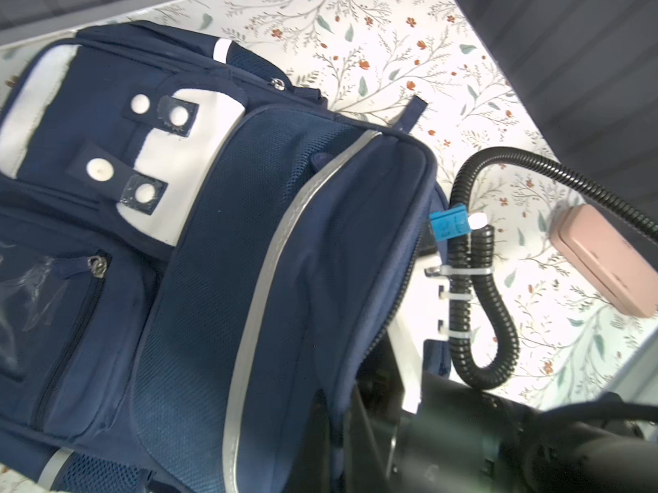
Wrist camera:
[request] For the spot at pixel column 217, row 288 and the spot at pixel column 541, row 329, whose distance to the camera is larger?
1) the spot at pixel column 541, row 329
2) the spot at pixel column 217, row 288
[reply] 1
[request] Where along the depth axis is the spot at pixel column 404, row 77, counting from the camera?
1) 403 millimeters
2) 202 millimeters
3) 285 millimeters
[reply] 1
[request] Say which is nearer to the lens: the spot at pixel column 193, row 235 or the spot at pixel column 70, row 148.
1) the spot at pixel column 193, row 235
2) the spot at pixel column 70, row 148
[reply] 1
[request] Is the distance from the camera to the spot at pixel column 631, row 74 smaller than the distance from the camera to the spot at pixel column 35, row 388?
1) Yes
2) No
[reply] 2
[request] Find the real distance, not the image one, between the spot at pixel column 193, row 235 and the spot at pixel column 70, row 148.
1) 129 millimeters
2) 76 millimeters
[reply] 1
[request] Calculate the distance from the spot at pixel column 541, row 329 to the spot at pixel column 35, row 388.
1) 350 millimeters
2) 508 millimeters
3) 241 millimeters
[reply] 2
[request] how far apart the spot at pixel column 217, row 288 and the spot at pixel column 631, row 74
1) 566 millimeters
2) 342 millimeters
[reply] 1
